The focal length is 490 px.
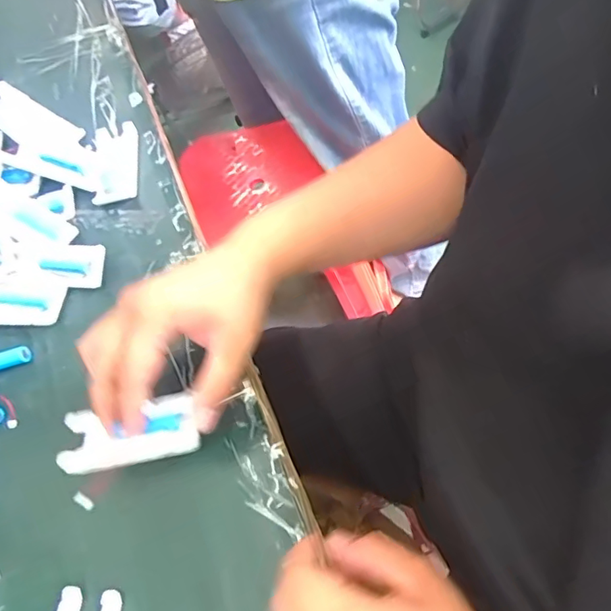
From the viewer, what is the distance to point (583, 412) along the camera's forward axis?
0.743 feet

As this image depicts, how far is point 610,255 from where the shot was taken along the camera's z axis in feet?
0.671

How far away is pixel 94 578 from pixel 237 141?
76.6cm

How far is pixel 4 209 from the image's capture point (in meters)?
0.560

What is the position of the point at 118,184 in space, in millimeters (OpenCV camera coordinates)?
(-180, -123, 550)

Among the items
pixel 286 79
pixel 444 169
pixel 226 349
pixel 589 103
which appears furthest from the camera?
pixel 286 79

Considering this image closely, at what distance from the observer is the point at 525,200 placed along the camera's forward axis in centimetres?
24.2

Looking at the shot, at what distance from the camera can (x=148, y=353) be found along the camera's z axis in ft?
1.153

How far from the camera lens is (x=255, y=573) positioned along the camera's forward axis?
14.24 inches

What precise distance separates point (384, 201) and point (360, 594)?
28.6cm

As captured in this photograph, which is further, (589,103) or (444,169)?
(444,169)

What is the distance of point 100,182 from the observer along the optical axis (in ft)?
1.812

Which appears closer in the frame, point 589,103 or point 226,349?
point 589,103

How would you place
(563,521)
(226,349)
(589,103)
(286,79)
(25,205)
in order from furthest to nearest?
(286,79) → (25,205) → (226,349) → (563,521) → (589,103)

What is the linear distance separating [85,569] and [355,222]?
32.3 centimetres

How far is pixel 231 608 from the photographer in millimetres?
353

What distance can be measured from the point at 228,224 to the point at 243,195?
6.2 centimetres

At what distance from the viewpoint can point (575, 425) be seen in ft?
0.763

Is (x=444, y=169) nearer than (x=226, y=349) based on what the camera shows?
No

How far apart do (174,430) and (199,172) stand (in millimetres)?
649

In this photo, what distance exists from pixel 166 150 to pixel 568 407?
0.495 meters

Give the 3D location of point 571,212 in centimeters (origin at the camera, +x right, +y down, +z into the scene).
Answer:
(13.1, -4.5, 21.9)

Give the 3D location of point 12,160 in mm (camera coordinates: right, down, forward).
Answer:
(-287, -147, 573)
